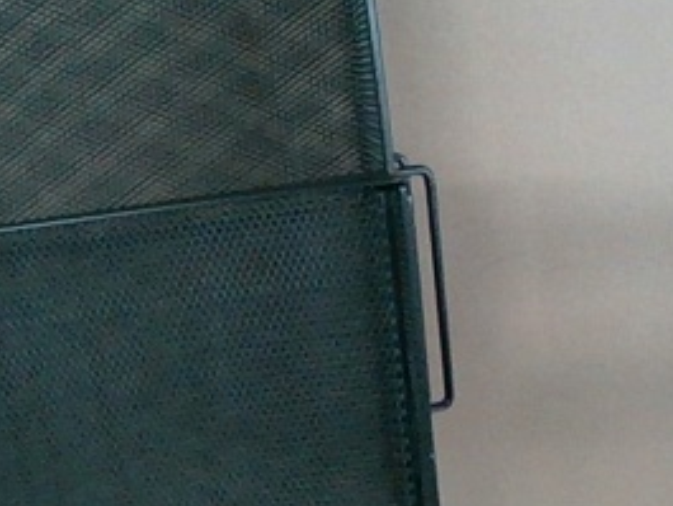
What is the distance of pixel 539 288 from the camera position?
496 mm

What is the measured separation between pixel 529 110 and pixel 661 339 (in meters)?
0.13

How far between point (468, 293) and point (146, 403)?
17.0cm

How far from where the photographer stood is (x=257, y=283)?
47.8 centimetres

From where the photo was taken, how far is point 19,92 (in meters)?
0.46

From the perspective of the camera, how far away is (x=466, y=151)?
1.580ft

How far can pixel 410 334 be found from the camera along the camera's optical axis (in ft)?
1.20

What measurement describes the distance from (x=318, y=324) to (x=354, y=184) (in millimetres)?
156

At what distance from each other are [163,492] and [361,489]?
102 mm

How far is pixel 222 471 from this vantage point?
0.49 metres

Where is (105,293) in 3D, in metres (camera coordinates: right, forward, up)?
(-0.113, 0.474, -0.020)

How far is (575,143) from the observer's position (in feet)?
1.59

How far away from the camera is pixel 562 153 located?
1.590 ft

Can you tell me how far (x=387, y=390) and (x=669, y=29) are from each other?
217 mm

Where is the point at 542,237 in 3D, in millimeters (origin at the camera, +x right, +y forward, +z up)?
(100, 491, 7)

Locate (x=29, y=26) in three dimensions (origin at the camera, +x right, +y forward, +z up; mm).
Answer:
(-144, 457, 105)

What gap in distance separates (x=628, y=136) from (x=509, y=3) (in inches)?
3.37

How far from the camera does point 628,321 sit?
501mm
